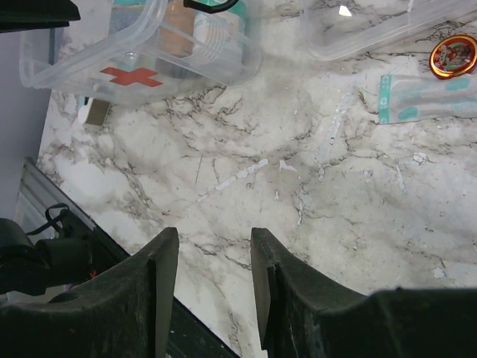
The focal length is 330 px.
Determine if the teal-topped packet at (409, 98) is positioned left of the end effector. Yes or no?
=> No.
Would moving the gripper 9 inches in its pointing direction leave it still before the teal-topped packet at (409, 98)? Yes or no?
=> No.
